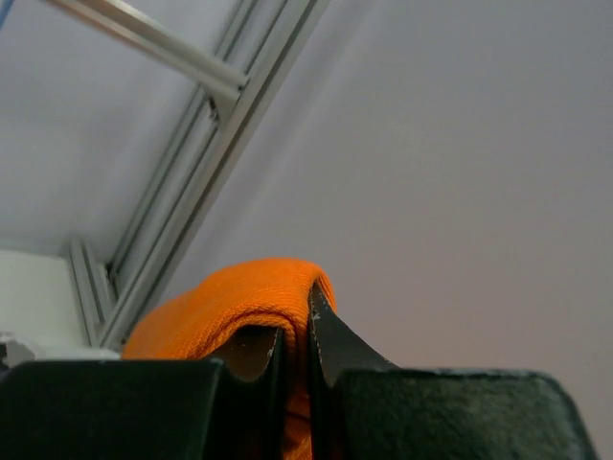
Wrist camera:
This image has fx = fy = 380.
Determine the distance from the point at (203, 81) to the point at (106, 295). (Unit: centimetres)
48.7cm

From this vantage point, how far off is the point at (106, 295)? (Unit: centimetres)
70.6cm

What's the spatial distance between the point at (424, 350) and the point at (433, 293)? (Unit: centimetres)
5.2cm

